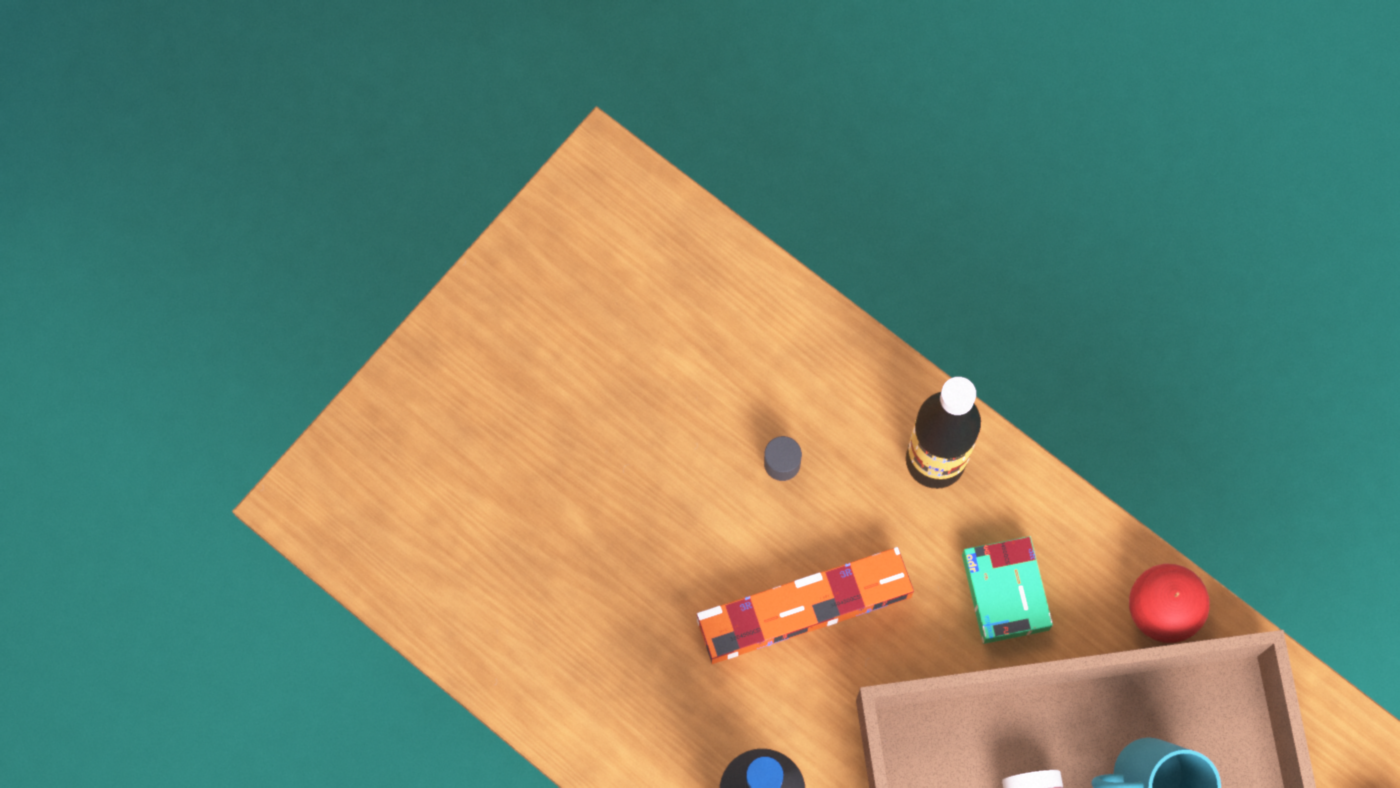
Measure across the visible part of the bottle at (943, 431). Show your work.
Actual span ≈ 5.7 cm
Opposite edges: (916, 421), (974, 444)
Span in the image = √((974 - 916)² + (444 - 421)²) = 62 px
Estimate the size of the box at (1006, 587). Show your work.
Actual span ≈ 9.1 cm
Opposite edges: (996, 543), (1018, 636)
Span in the image = √((1018 - 996)² + (636 - 543)²) = 96 px
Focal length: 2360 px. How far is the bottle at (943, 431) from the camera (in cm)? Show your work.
Depth = focal length × actual span / span in the image = 2360 × 5.7 / 62 = 217.0 cm
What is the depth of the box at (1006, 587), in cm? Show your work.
Depth = focal length × actual span / span in the image = 2360 × 9.1 / 96 = 223.7 cm
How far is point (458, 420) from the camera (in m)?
2.348
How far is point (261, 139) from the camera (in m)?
3.219
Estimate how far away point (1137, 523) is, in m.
2.314
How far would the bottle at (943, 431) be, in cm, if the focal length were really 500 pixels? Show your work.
Depth = focal length × actual span / span in the image = 500 × 5.7 / 62 = 46.0 cm
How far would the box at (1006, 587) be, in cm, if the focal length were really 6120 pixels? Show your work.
Depth = focal length × actual span / span in the image = 6120 × 9.1 / 96 = 580.1 cm
